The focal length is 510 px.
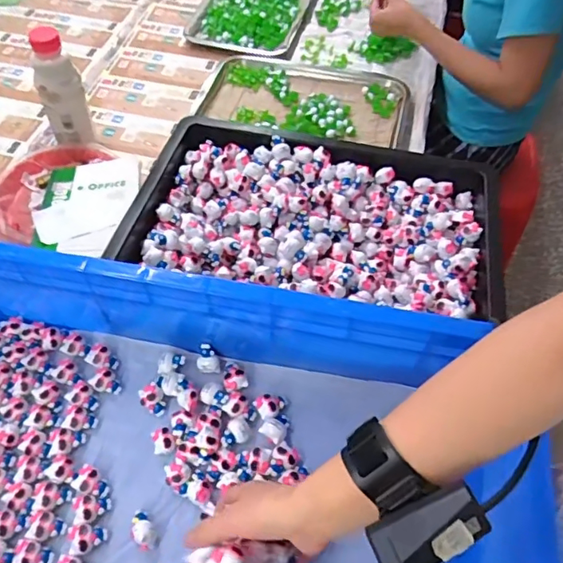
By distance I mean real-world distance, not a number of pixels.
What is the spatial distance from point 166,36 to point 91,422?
0.85 meters

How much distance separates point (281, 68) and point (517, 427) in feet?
2.74

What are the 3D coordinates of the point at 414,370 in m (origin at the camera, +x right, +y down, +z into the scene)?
(0.134, 0.090, 0.532)

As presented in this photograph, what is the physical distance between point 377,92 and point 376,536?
812 millimetres

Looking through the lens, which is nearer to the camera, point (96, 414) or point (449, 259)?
point (96, 414)

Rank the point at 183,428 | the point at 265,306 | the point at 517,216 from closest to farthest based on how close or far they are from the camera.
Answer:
1. the point at 265,306
2. the point at 183,428
3. the point at 517,216

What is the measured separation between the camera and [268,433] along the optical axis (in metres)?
0.54

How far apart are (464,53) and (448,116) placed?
138mm

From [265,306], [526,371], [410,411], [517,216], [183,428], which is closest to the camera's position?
[526,371]

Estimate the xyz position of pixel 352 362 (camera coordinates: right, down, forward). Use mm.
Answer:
(75, 85, 546)

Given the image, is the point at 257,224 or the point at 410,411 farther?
the point at 257,224

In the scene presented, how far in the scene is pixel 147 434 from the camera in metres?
0.55

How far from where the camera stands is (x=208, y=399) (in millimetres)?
557

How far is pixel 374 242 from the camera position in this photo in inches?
27.90

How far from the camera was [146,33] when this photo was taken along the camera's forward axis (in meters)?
1.08

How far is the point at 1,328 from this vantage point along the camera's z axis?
1.946ft

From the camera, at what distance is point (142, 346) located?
59.8cm

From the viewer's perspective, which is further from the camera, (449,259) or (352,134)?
(352,134)

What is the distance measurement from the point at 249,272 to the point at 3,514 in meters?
0.37

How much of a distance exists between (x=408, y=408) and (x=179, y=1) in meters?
1.14

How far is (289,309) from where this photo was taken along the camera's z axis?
1.570 ft

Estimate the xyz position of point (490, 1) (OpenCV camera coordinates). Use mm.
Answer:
(347, -465, 871)

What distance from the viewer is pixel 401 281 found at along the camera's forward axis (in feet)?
2.21
